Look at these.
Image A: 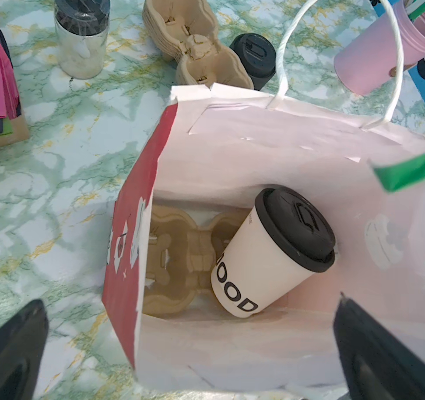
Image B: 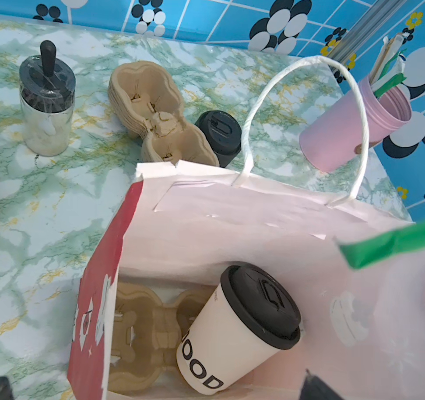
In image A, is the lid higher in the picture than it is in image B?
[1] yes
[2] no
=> [1] yes
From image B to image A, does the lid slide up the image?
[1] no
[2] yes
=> [2] yes
